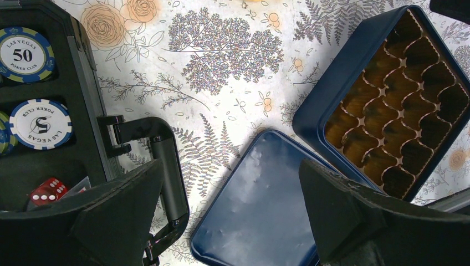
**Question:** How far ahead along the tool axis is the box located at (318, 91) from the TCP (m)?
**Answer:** 0.144 m

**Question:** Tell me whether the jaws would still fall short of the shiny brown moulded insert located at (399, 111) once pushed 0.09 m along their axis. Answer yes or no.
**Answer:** yes

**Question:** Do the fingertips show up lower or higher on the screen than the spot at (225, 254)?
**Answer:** higher

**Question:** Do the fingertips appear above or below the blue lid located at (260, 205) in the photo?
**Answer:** above

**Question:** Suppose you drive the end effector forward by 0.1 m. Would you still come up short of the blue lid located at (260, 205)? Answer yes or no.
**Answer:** no

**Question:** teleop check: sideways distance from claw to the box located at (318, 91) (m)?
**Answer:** right 0.102 m

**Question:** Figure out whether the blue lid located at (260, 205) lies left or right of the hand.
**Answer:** right

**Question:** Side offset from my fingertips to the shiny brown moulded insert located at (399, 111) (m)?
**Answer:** right 0.205 m

